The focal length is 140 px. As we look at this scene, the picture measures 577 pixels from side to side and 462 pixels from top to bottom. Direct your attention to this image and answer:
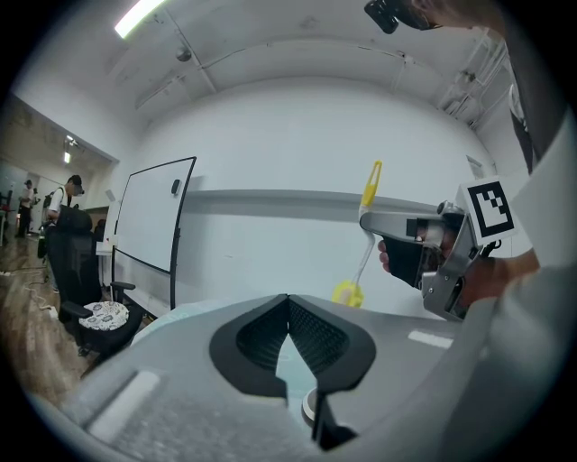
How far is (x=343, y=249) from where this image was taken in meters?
0.996

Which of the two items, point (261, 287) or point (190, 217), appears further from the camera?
point (190, 217)

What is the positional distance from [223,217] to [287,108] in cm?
126.3

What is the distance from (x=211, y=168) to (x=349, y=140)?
1.236m

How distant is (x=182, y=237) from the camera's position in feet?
3.889

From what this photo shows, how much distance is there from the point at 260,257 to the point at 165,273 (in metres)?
1.130

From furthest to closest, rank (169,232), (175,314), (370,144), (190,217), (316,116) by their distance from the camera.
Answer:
(190,217), (316,116), (370,144), (169,232), (175,314)

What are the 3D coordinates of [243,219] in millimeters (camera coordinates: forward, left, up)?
(1133, 387, 74)

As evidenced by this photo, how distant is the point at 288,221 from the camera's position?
1.083 meters

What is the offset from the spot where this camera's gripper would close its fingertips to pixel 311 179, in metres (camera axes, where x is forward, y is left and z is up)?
(0.836, -0.156, 0.411)

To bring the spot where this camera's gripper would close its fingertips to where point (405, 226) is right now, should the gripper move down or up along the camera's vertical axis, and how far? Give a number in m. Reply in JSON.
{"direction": "up", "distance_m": 0.055}

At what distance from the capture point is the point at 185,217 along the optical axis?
121.8 cm

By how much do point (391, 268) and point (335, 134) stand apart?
1.221 m

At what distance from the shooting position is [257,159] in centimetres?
103.3

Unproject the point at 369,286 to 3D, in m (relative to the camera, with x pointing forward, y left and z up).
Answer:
(0.922, -0.625, -0.455)

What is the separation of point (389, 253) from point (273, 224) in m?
0.967

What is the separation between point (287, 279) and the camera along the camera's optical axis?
1.010 metres

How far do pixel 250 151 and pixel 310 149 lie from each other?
51.4 cm

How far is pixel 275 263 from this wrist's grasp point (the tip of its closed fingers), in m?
0.963

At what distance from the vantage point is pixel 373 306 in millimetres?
889

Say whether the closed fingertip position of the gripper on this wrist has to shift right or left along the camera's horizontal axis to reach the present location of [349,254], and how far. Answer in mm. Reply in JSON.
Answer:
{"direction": "right", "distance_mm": 457}

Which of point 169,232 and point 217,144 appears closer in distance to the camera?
point 169,232

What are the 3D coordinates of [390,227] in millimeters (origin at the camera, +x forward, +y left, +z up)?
(144, -125, 1)

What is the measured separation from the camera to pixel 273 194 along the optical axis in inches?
41.18

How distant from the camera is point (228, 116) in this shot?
1.198 m

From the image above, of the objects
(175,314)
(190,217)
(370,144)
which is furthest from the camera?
(190,217)

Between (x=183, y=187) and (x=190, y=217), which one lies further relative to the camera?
(x=190, y=217)
